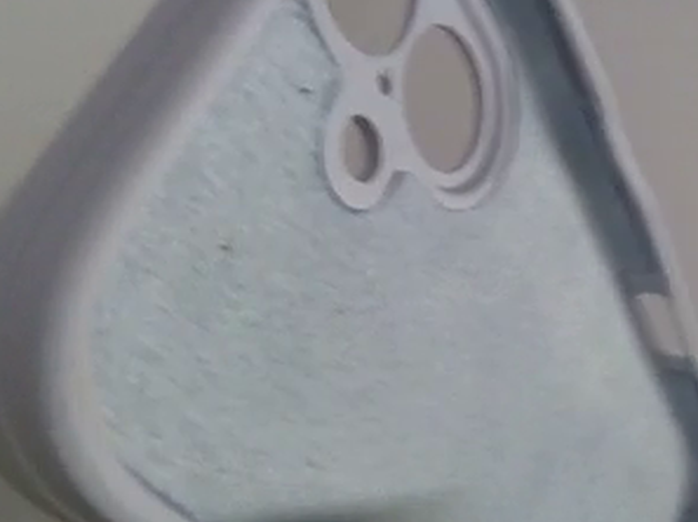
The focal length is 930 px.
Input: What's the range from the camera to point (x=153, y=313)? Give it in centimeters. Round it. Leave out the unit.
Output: 7
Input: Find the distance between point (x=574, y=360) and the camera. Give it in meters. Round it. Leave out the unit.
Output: 0.12
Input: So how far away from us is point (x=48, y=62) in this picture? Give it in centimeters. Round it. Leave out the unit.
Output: 52
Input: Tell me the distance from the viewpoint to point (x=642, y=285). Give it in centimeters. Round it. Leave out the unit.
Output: 13
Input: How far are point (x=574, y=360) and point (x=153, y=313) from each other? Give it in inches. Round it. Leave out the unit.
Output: 3
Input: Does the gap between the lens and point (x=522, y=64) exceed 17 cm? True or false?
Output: false
